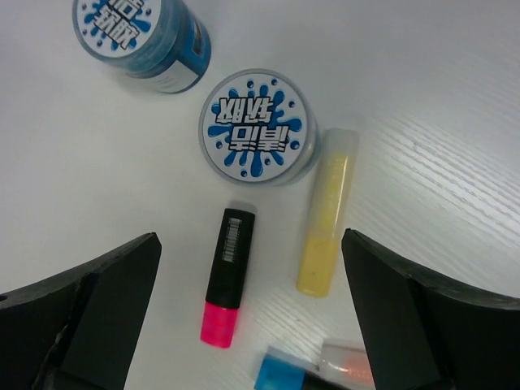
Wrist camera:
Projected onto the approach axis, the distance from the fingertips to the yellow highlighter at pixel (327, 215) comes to 4.9 centimeters.
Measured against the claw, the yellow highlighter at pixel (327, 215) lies right.
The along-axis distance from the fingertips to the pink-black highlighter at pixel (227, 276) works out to 2.7 centimeters.
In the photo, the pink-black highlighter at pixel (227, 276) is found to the left of the gripper.
